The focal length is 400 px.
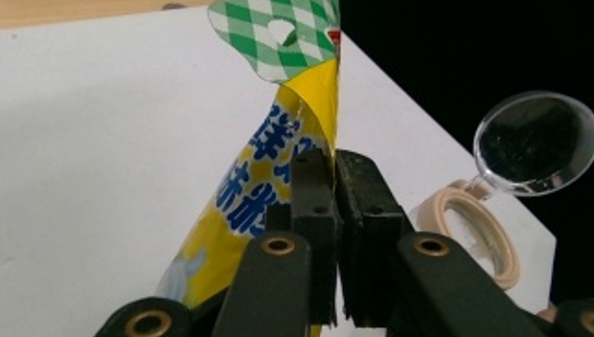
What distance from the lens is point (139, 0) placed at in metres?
0.43

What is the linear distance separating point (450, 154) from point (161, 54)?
382 mm

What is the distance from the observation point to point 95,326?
0.21 meters

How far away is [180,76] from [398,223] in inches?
12.62

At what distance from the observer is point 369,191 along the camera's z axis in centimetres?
9.2

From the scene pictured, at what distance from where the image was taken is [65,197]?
0.24 m

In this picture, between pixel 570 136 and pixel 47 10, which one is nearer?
pixel 570 136

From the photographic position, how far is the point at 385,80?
1.890 ft

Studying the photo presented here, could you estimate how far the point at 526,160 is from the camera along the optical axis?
0.30m

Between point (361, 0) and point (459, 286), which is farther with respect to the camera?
point (361, 0)

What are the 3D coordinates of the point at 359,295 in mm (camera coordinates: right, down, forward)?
(13, 27, 84)

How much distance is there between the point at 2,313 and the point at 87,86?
174mm

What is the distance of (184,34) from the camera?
1.318 feet

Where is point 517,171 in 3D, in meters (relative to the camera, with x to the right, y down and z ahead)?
(0.166, 0.002, 0.305)

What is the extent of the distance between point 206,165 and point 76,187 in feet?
0.31

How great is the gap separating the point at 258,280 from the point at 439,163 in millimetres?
485

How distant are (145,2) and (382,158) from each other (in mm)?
311

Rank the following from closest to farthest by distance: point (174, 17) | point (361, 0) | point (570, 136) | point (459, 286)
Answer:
point (459, 286), point (570, 136), point (174, 17), point (361, 0)

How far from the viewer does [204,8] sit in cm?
44.8

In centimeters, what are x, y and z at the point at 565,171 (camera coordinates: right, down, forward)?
(19.5, 0.2, 29.5)

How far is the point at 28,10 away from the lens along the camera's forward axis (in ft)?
1.13

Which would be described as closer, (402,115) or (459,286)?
(459,286)

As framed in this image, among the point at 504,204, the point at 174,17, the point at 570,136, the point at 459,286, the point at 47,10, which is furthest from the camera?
the point at 504,204
